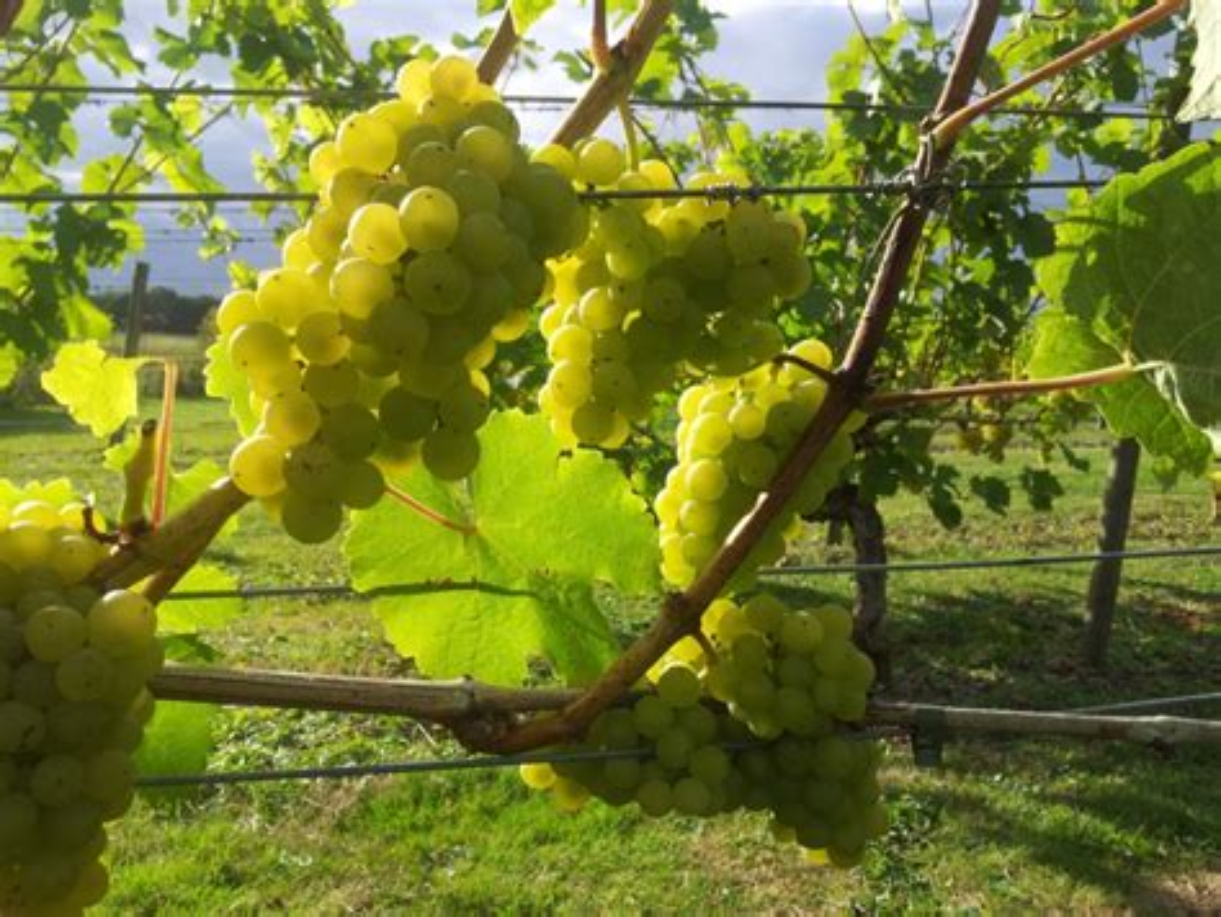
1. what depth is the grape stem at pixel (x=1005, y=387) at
The grape stem at pixel (x=1005, y=387) appears at a camera distance of 55.5cm.
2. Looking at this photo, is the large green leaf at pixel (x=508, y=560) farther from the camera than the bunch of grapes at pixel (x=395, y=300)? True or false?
True.
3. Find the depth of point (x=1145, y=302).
From the lens, point (x=1145, y=302) is about 58.0cm away.
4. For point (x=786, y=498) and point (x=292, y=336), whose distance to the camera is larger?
Comparing point (x=786, y=498) with point (x=292, y=336), the object at greater depth is point (x=786, y=498).
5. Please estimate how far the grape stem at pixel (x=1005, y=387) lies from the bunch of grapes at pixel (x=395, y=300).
The distance separating the grape stem at pixel (x=1005, y=387) and the bunch of grapes at pixel (x=395, y=300) is roughly 19.2cm.
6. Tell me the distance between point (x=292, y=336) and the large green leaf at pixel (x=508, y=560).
Measured in 3D, the distance from point (x=292, y=336) to the large green leaf at pixel (x=508, y=560) is 16.0cm.
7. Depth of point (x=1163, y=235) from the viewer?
The depth of point (x=1163, y=235) is 57.5cm.
